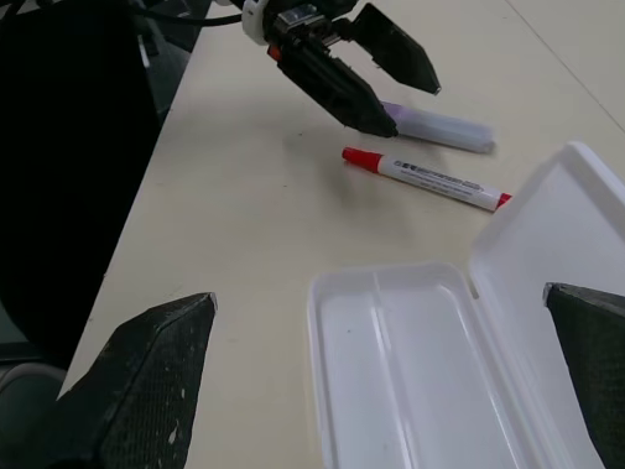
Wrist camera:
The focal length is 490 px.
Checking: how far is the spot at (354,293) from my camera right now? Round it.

I'd estimate 27 cm.

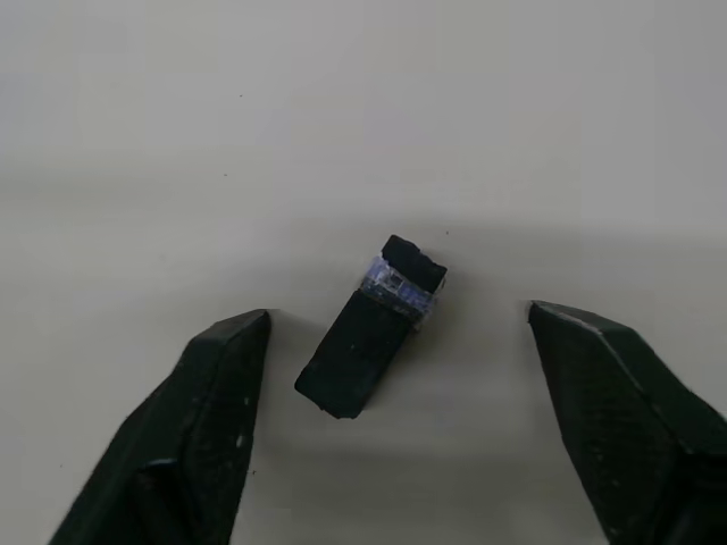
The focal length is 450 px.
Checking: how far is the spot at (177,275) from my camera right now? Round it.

I'd estimate 11 cm.

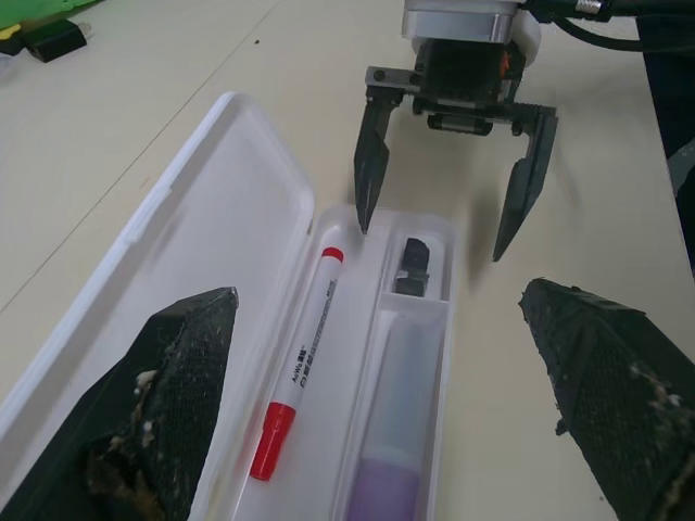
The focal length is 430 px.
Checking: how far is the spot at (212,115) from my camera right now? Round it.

I'd estimate 20 cm.

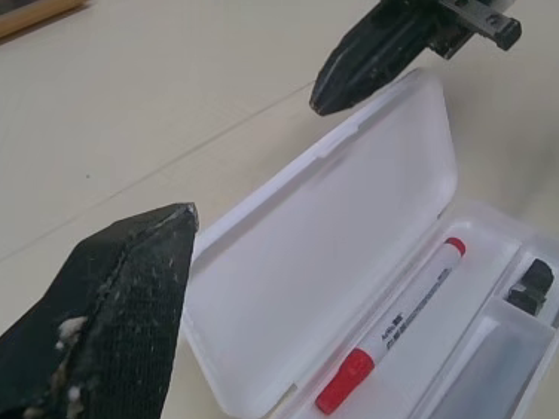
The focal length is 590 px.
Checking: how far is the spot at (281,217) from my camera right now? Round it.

I'd estimate 25 cm.

